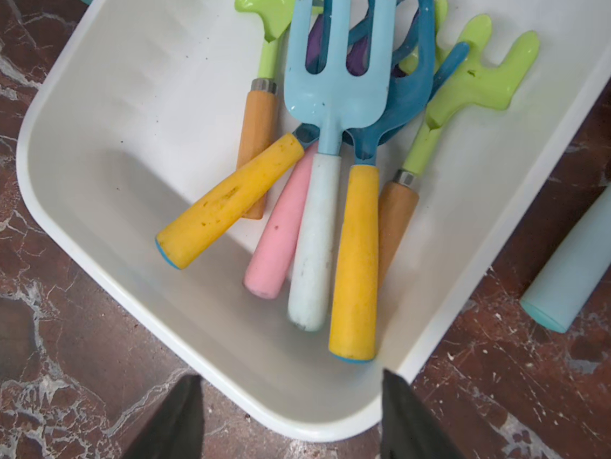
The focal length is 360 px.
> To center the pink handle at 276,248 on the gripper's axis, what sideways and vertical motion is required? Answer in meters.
Left 0.009 m, down 0.049 m
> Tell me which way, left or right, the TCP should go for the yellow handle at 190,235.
Left
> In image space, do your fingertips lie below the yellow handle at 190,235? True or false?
True
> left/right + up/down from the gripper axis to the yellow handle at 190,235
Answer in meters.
Left 0.058 m, down 0.031 m
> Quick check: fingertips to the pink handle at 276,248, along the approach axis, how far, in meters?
0.125 m
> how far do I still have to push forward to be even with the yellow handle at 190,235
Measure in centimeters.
11.1 cm
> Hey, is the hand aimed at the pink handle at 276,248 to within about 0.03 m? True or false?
False
